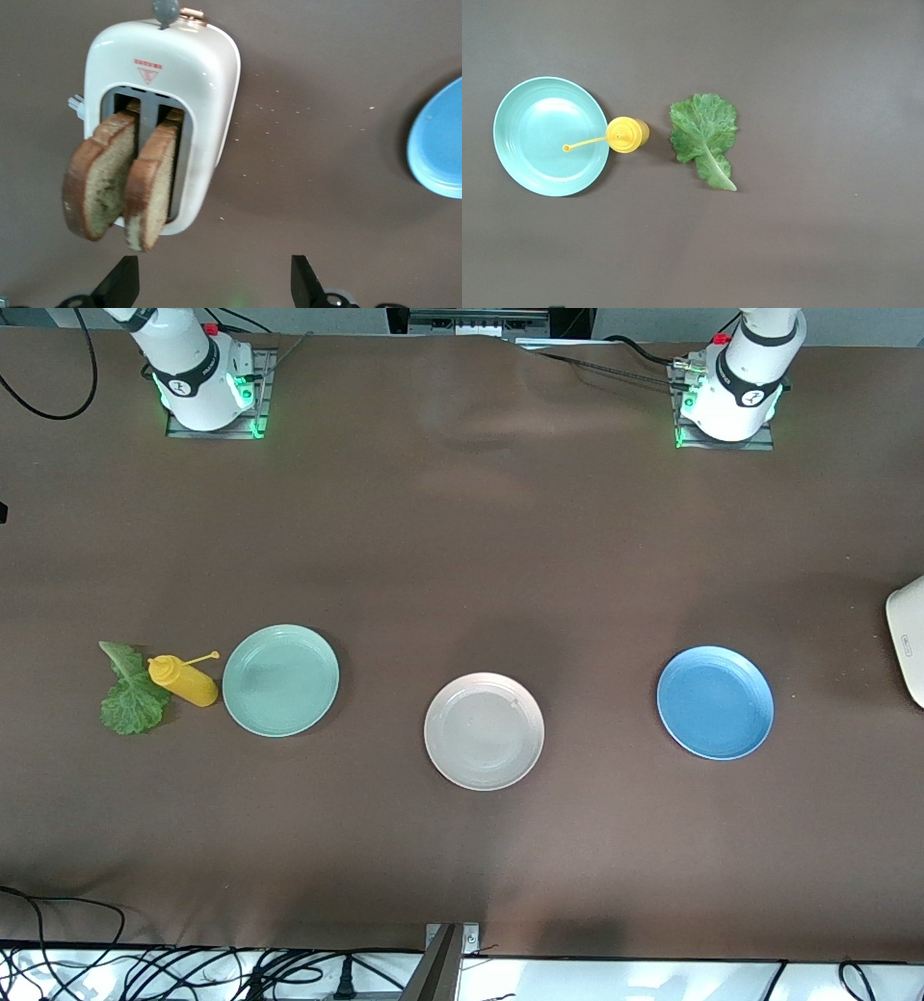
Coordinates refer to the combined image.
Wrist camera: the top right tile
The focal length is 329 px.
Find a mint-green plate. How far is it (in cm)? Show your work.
Location: (549, 136)
Endpoints: (550, 77), (550, 196)
Size in pixels = 196 − 77 = 119 px
Physical size ≈ 19.9 cm
Depth = focal length × physical size ÷ size in pixels = 329 × 19.9 ÷ 119 = 55.0 cm
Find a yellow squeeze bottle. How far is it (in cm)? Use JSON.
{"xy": [626, 132], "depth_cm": 42.0}
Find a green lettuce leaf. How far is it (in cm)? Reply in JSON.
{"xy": [703, 136], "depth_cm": 54.5}
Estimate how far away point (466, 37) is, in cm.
54.5
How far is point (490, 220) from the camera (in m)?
0.606
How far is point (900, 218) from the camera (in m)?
0.583
